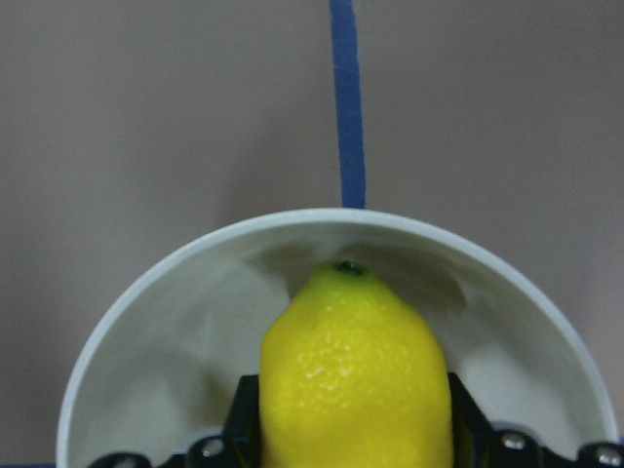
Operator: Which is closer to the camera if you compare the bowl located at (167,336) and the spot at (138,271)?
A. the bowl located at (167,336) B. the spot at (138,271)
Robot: A
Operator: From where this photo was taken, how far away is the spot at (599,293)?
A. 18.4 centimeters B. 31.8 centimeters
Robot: A
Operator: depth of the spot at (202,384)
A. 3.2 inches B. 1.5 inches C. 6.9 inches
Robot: C
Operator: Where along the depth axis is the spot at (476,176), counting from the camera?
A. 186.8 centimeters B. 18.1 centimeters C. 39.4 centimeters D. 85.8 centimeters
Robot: B
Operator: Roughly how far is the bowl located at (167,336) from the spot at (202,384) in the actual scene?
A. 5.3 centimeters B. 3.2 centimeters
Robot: B
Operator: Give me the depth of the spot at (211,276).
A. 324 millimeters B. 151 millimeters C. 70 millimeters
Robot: B
